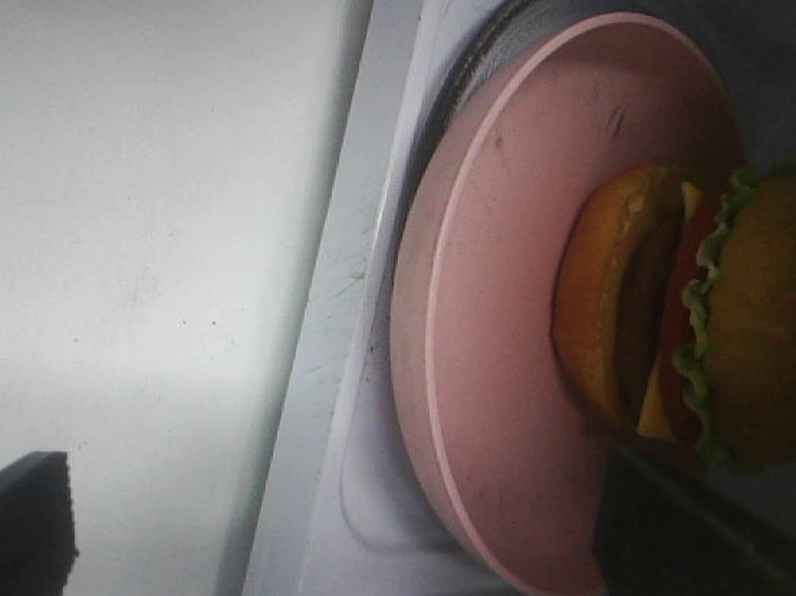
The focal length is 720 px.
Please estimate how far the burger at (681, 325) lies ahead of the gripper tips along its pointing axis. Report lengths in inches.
Approx. 4.7 in
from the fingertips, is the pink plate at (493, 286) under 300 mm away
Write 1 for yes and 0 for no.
1
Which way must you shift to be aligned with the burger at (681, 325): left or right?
Right
